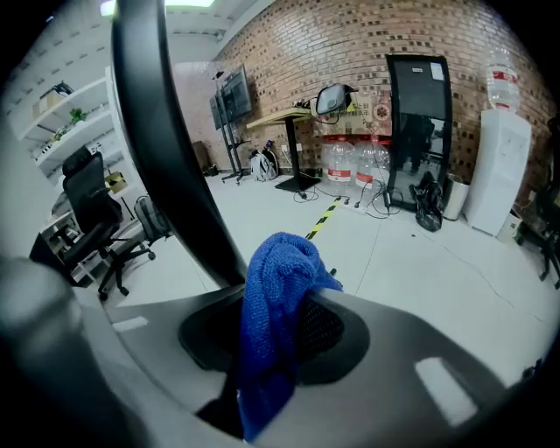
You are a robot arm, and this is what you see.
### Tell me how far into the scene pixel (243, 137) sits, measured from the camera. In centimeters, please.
186 centimeters

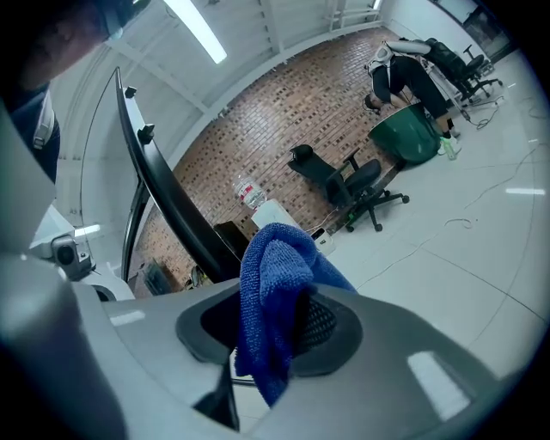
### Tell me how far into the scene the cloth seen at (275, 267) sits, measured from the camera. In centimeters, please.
8 centimeters

